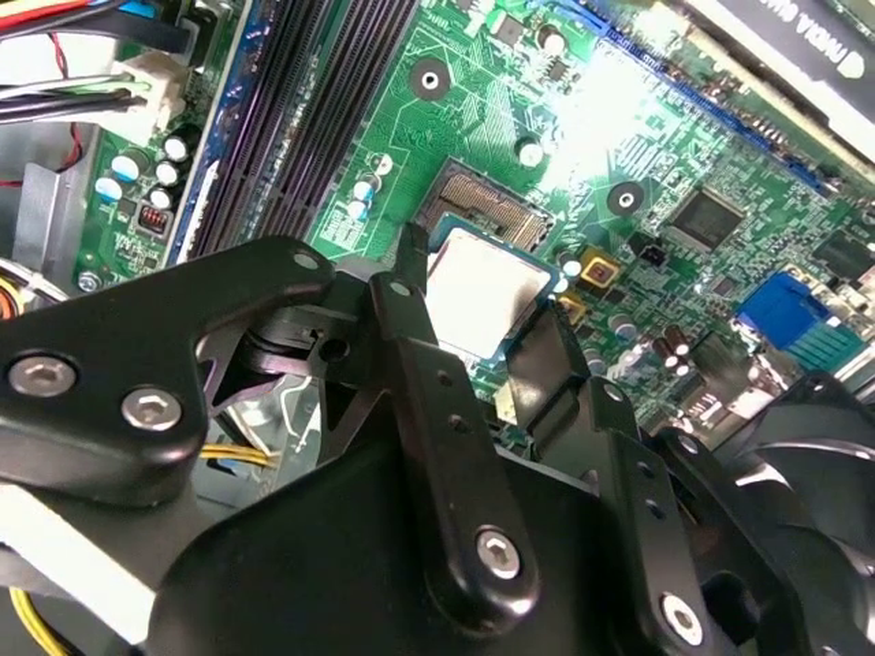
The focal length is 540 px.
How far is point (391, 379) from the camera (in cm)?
8.8
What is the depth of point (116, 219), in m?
0.180
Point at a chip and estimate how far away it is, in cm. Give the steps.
Position in the image: (706, 219)
Opposite edges: (690, 247), (720, 199)
Size in pixels = sqrt((720 - 690)^2 + (247 - 199)^2) = 57 px
True size: about 1.8 cm
Distance from the camera = focal length * true size / size in pixels = 540 * 1.8 / 57 = 17.1 cm
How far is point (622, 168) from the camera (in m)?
0.174
